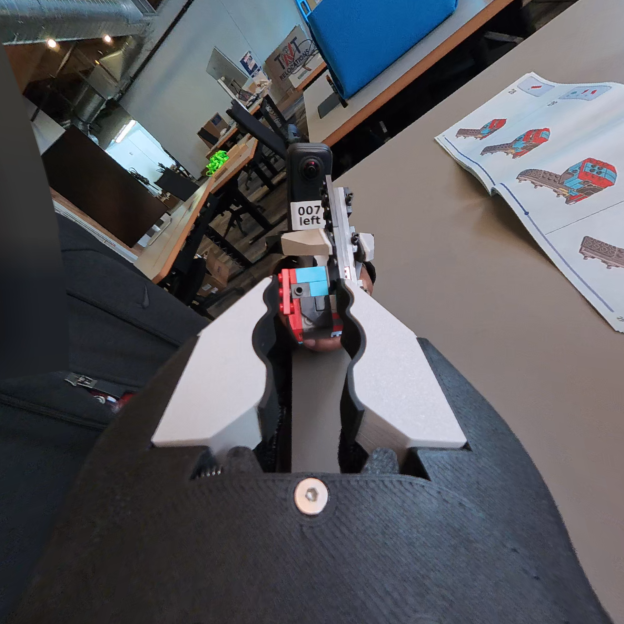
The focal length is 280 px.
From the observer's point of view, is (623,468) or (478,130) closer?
(623,468)

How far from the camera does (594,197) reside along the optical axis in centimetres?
21.8

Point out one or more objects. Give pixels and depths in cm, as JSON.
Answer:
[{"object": "instruction booklet", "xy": [562, 189], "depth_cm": 23.3}]

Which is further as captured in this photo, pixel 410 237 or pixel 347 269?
pixel 410 237

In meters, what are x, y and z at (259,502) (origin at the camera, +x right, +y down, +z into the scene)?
(-0.009, 0.034, 0.050)

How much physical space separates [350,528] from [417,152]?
510 millimetres

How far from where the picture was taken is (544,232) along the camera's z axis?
232mm

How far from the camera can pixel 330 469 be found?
0.791 ft

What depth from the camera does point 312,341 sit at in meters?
0.263

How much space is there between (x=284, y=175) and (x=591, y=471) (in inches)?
157.85

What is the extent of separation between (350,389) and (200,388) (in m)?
0.040

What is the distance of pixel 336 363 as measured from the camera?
30.1 centimetres

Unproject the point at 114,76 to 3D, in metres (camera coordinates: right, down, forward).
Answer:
(-3.461, -4.145, 4.789)

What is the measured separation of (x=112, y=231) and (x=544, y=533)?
8.235 feet

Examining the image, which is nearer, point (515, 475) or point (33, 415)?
point (515, 475)

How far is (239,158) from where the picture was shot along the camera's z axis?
2.480m

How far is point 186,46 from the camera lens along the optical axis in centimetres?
472.9

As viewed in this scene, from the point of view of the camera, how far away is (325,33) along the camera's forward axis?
859mm
